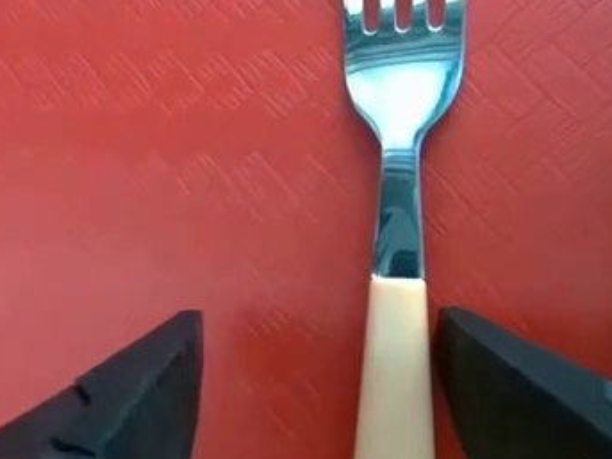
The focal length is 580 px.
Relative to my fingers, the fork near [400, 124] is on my right.
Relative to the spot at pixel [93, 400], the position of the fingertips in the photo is higher.
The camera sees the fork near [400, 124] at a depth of 11.4cm.
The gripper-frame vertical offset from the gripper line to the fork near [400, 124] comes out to 3.6cm up.
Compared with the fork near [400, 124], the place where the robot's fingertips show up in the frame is lower.
